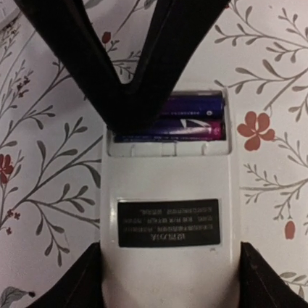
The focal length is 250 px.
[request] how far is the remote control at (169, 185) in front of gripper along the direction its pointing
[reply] 0.009 meters
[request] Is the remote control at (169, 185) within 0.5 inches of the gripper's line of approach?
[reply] no
